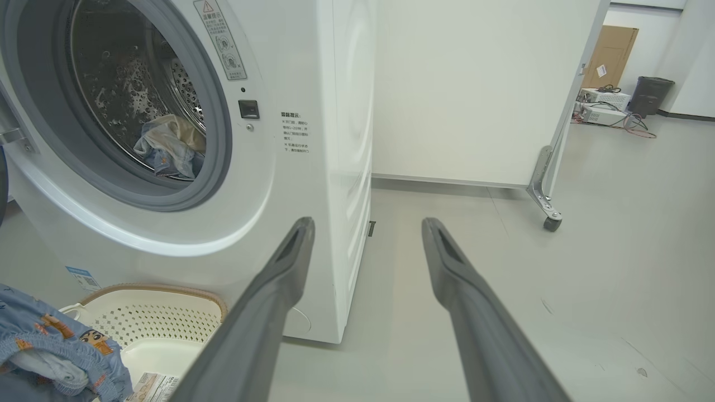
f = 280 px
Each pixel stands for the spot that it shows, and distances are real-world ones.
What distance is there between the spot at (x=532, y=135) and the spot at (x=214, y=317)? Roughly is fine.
43 in.
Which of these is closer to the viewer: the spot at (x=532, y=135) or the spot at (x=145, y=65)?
The spot at (x=145, y=65).
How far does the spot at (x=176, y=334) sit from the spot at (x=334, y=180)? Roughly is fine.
20 in.
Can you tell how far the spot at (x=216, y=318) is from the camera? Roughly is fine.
20 in.
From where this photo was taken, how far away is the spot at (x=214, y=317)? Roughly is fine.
20 in.
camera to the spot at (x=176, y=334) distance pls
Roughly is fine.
22 in.
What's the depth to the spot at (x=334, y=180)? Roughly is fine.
14 in.
